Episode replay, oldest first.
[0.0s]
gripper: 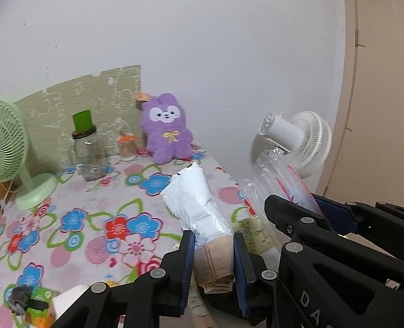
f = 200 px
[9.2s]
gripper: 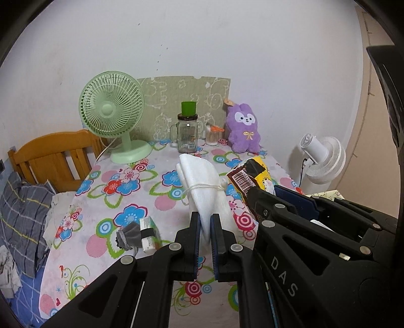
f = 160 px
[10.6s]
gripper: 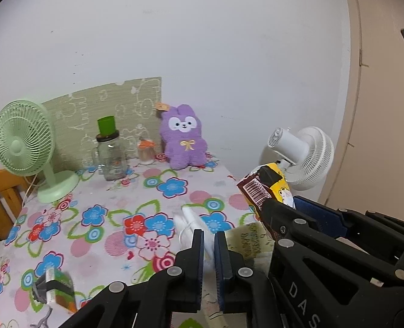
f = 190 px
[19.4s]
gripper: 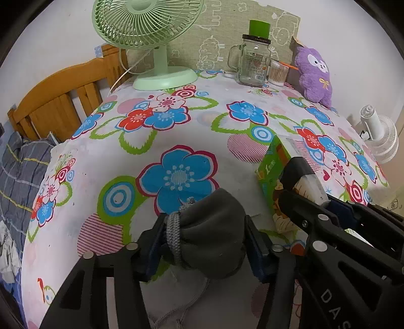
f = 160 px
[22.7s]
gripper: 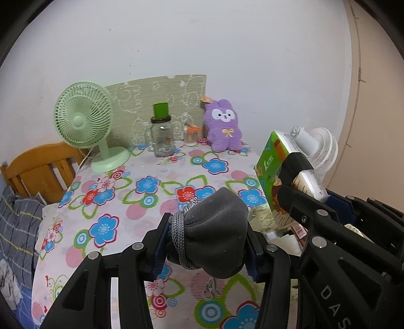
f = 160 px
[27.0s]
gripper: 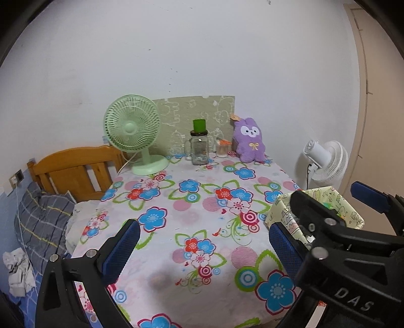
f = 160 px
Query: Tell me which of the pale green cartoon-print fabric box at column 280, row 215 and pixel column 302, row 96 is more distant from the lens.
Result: pixel column 302, row 96
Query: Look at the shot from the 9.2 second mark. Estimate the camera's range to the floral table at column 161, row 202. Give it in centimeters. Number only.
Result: 37
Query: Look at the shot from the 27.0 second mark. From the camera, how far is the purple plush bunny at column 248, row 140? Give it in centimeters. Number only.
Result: 65
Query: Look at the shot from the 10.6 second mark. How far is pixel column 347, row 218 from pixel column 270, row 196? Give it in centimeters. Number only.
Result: 6
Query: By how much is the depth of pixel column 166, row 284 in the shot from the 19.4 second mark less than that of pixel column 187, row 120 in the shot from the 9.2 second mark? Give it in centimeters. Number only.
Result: 40
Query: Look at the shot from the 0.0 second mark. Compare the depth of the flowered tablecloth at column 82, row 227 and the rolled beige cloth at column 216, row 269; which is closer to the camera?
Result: rolled beige cloth
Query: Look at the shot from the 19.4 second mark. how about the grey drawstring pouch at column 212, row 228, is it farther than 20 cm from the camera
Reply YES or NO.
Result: NO.
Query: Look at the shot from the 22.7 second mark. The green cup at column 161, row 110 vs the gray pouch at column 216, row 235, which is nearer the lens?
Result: gray pouch
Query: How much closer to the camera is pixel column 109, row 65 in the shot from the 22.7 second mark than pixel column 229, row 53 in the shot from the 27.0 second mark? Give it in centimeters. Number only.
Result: 14
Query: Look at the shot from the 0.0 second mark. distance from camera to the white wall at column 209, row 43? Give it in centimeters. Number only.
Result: 58
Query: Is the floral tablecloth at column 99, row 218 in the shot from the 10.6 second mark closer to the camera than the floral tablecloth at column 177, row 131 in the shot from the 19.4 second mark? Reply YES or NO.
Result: NO.
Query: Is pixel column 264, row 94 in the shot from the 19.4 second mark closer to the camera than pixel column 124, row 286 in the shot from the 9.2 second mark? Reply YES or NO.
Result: NO.
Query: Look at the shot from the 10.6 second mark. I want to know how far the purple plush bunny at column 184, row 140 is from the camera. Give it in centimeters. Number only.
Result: 56
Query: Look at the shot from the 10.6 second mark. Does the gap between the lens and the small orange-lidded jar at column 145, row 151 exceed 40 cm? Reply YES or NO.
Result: YES.
